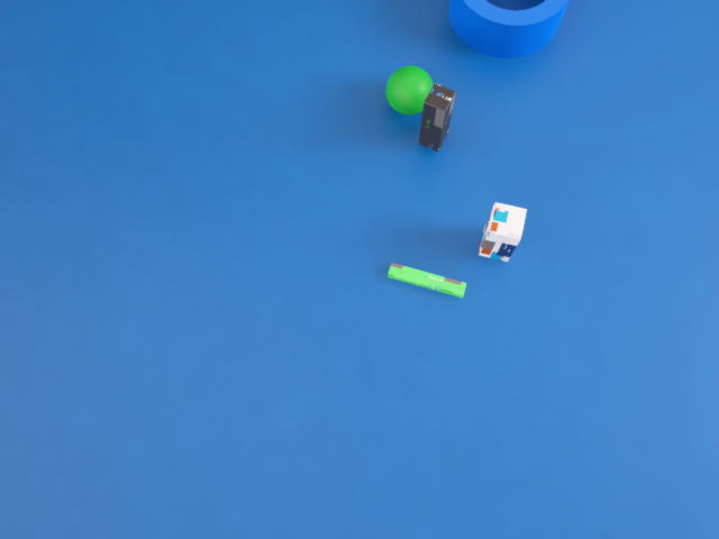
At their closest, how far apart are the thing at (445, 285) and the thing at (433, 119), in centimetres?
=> 11.4 cm
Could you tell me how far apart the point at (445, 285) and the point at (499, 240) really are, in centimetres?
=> 6.1 cm
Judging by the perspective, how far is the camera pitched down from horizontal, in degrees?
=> 72 deg
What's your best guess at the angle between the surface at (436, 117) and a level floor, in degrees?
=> 90 deg
